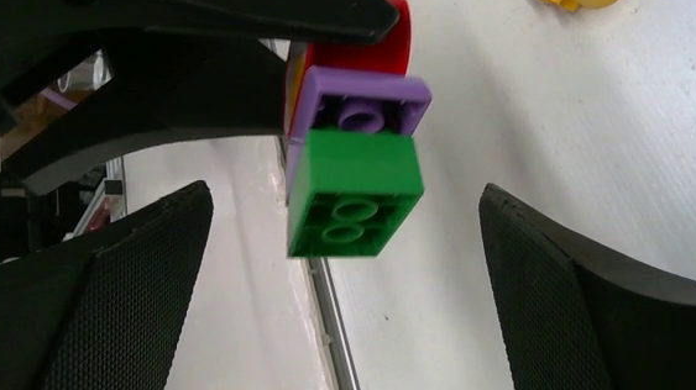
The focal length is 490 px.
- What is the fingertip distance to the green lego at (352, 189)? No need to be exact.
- 2 centimeters.
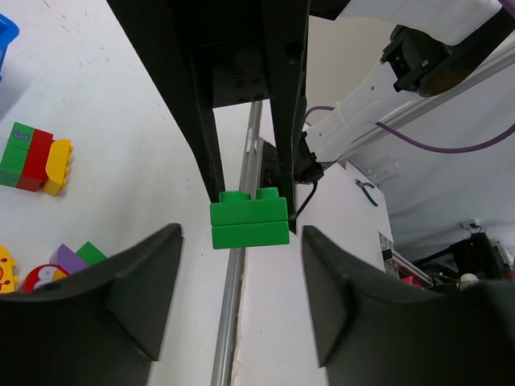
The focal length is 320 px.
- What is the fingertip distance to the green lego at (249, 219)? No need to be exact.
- 2 centimeters.
